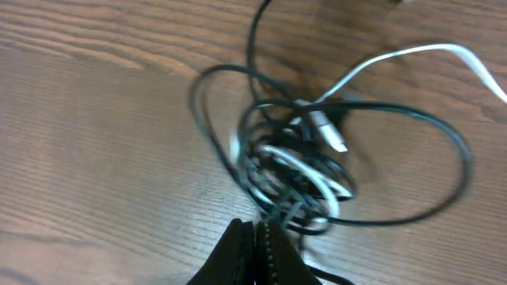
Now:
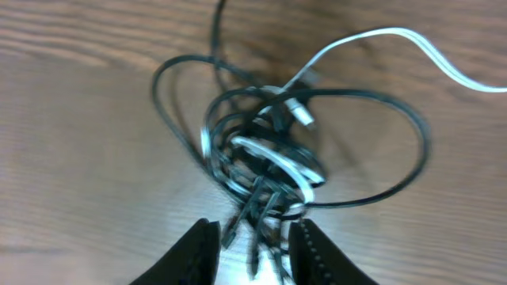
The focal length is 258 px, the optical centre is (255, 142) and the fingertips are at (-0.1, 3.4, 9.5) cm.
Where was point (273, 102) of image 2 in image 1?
[304, 113]
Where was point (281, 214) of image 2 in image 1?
[302, 227]
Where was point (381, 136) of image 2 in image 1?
[410, 153]
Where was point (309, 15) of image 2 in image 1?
[343, 28]
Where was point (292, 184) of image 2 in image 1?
[317, 196]
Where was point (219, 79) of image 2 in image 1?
[252, 88]
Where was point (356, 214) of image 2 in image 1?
[381, 231]
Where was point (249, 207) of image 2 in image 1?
[272, 215]
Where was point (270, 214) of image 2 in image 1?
[290, 226]
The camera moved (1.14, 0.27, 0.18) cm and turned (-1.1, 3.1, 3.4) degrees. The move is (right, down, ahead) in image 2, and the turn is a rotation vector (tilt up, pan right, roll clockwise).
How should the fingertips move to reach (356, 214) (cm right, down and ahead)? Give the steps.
Match in image 1: (381, 231)
Lens distortion: small, but the parallax is too slight for a reliable depth
Estimated depth ≈ 23.0 cm
Right of the camera = (x - centre x) × depth / focal length = (356 - 255) × 23.0 / 258 = 9.0 cm
Down from the camera = (y - centre y) × depth / focal length = (214 - 142) × 23.0 / 258 = 6.4 cm
Offset = (right, down, depth) - fingertips = (9.0, 6.4, 23.0) - (-0.1, 3.4, 9.5) = (9.1, 3.0, 13.5) cm
Is that point where the fingertips would close? no
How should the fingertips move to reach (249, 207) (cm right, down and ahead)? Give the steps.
Match in image 1: (272, 215)
Lens distortion: small
With the camera's turn undone = (272, 215) rotated by (1.1, -3.1, -3.4) degrees = (262, 209)
Disparity in x = 262 - 249 = 13 px
Pixels from centre = 262 - 255 = 7 px
Depth = (focal length × move right - pixels from centre × move ahead) / disparity = (258 × 1.14 - 7 × 0.18) / 13 = (294.12 - 1.26) / 13 = 292.86 / 13 = 22.5 cm
Right of the camera = (x - centre x) × depth / focal length = (249 - 255) × 22.5 / 258 = -0.5 cm
Down from the camera = (y - centre y) × depth / focal length = (207 - 142) × 22.5 / 258 = 5.7 cm
Offset = (right, down, depth) - fingertips = (-0.5, 5.7, 22.5) - (-0.1, 3.4, 9.5) = (-0.4, 2.3, 13.0) cm
Is that point where the fingertips would close? no
